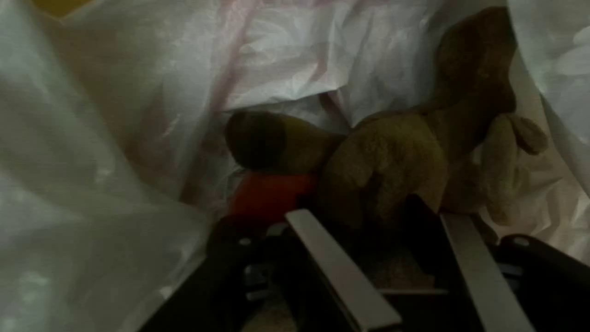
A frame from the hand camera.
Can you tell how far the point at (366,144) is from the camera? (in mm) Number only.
138
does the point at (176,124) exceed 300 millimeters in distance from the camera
No
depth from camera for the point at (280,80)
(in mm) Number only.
174
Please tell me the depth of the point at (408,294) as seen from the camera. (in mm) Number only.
95
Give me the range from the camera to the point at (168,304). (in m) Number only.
0.086
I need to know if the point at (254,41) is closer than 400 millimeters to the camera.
Yes
